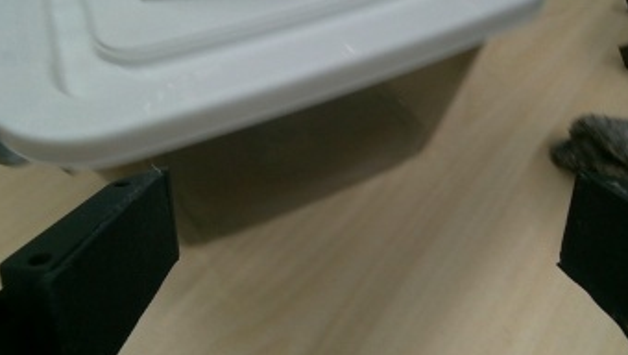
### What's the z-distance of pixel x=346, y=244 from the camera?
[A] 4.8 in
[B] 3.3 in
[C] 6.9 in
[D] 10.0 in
D

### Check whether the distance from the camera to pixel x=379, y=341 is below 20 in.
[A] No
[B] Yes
B

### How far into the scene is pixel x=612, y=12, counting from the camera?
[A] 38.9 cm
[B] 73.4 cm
A

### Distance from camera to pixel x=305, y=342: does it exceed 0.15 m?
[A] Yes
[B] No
A

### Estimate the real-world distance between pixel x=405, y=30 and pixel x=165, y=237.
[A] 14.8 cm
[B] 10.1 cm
A

